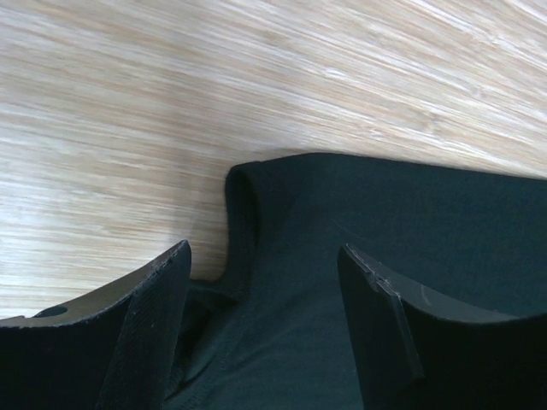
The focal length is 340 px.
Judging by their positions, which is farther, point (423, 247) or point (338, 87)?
point (423, 247)

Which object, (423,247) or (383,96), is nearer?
(383,96)

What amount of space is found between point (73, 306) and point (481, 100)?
22.7 centimetres

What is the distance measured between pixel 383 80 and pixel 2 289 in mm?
209

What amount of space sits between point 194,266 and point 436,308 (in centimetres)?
12.8

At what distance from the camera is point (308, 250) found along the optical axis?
0.193 m

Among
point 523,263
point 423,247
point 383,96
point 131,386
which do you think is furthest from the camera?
point 523,263

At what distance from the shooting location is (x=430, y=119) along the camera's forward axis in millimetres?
192

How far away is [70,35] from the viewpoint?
12.9 centimetres

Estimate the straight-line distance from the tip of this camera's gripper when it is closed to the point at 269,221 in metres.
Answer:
0.030

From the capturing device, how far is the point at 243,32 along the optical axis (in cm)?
14.8

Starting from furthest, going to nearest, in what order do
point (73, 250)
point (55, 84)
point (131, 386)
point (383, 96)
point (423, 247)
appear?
1. point (423, 247)
2. point (383, 96)
3. point (73, 250)
4. point (55, 84)
5. point (131, 386)

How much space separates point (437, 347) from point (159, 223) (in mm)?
134

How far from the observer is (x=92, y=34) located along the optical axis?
131 millimetres

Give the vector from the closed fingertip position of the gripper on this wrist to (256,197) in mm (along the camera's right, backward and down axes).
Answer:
(-5, -20, -23)

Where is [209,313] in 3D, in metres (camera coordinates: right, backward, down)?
(-0.034, -0.176, 0.056)

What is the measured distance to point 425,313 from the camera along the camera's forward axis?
0.068 metres

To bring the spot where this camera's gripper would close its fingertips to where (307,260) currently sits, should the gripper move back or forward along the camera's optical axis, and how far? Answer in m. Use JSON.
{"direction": "forward", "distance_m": 0.045}

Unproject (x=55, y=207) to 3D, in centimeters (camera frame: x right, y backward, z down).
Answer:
(-9.6, -14.6, 0.0)

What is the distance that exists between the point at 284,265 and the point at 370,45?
124 millimetres

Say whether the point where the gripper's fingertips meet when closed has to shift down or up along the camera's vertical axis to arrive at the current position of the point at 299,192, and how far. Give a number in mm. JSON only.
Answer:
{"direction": "up", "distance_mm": 26}

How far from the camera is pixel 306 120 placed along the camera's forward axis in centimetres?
16.9

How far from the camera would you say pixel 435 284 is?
23.4 centimetres

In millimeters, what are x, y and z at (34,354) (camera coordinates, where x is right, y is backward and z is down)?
(-36, -49, 22)

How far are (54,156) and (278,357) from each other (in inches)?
6.47

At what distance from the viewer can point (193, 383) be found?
6.73 inches
